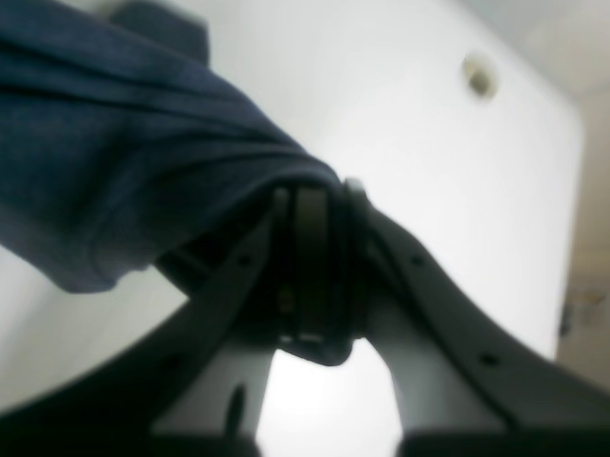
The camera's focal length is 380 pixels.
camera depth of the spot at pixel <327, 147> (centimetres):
38.5
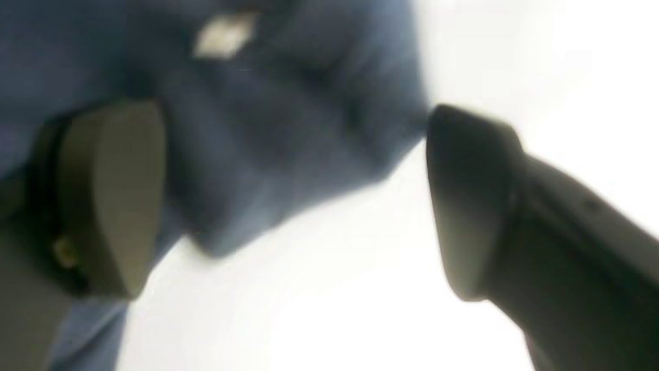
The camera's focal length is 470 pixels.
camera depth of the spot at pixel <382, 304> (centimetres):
22.3
